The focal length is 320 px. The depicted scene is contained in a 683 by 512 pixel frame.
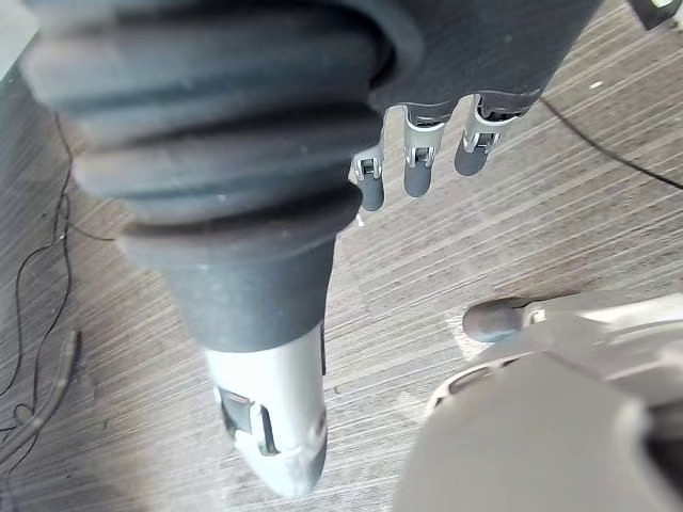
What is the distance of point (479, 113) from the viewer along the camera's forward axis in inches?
4.96

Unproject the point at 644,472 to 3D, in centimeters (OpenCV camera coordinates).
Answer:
(5.8, 3.8, 5.8)

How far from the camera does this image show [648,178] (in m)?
0.467

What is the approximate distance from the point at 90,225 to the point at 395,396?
3.002 ft

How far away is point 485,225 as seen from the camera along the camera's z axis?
0.543m

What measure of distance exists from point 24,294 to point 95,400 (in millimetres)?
453

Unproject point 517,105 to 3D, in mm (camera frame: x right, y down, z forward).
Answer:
(60, -54, 106)

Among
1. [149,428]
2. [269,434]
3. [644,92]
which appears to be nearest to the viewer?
[269,434]

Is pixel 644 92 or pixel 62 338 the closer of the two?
pixel 644 92

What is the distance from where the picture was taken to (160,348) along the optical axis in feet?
2.576

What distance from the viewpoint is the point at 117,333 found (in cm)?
83.7

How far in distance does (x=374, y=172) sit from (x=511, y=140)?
1.503ft

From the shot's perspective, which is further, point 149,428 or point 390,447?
point 149,428

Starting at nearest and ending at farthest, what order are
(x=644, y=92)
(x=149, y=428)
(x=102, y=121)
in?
(x=102, y=121)
(x=644, y=92)
(x=149, y=428)

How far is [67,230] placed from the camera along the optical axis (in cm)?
93.0

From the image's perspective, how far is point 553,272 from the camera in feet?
1.668

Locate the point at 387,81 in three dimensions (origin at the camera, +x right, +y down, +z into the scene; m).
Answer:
(0.011, -0.039, 0.068)

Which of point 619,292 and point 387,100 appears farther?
point 619,292

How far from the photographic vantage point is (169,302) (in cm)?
78.4

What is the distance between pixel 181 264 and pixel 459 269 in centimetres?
55.9

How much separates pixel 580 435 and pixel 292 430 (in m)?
0.063

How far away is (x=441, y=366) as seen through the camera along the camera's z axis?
55.9cm
